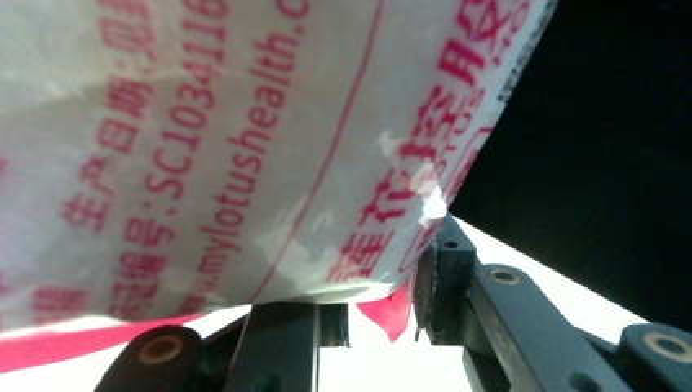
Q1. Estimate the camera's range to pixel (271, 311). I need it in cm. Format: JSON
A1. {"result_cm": 6.5}

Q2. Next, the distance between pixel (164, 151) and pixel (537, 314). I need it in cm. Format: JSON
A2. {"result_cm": 6.6}

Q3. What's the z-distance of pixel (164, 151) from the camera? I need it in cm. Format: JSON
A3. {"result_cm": 4.6}

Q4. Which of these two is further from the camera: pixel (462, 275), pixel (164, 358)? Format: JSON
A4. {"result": "pixel (462, 275)"}

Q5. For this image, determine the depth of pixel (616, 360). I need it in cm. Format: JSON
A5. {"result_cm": 6.0}

